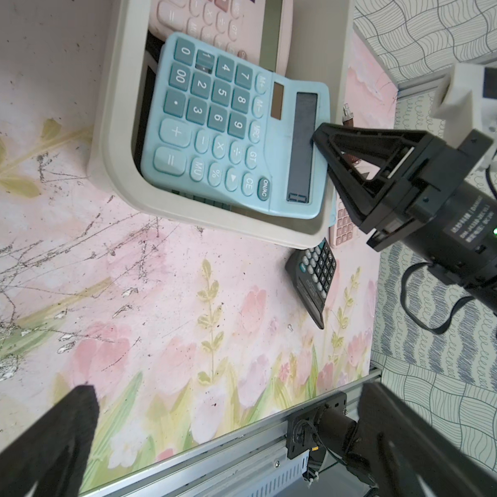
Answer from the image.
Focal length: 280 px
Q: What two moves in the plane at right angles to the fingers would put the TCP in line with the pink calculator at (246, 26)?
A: Right 2 cm, then up 14 cm
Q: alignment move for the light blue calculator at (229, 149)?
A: Right 0 cm, then up 5 cm
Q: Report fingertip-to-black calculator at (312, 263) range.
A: 41 cm
